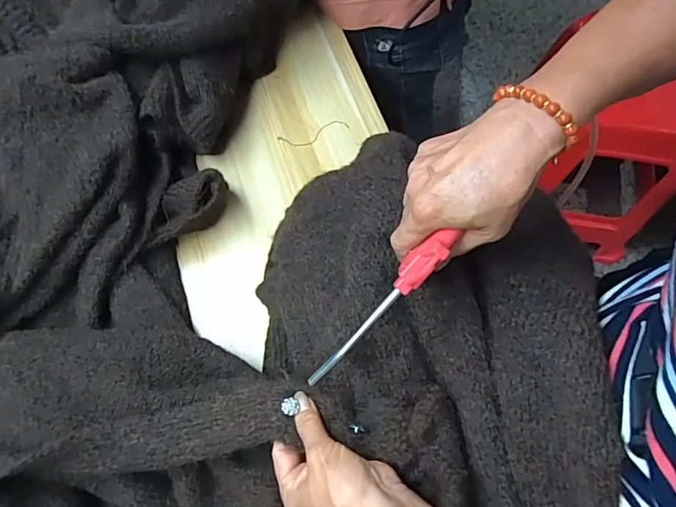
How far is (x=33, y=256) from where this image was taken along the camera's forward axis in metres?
0.469

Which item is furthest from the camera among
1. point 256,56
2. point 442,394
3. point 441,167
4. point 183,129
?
point 256,56

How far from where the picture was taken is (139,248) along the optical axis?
528mm

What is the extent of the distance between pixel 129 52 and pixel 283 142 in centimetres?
21.9

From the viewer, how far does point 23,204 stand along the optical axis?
486 mm

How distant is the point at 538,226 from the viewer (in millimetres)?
433

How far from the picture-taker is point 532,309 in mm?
364

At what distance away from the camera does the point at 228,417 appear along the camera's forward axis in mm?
403

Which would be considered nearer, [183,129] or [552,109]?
[552,109]

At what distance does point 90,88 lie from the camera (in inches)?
20.35

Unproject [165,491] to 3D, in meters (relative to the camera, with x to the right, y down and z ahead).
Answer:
(-0.171, 0.236, 0.450)

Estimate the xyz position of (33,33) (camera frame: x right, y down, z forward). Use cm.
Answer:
(-37.4, -27.1, 55.0)

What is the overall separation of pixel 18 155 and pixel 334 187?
0.354 metres

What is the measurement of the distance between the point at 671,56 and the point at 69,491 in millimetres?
621

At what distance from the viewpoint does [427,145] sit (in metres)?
0.347

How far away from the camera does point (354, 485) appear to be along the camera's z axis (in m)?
0.323

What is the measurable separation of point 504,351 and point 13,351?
465 millimetres

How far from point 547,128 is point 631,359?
173 mm

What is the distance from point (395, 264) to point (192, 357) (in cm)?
23.2

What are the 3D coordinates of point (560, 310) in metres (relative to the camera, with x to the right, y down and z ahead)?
(0.167, 0.043, 0.356)

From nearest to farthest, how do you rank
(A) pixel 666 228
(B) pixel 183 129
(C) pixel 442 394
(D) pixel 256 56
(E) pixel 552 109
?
(E) pixel 552 109, (C) pixel 442 394, (B) pixel 183 129, (D) pixel 256 56, (A) pixel 666 228

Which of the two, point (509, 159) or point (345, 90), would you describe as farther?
point (345, 90)

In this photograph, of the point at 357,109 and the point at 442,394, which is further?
the point at 357,109
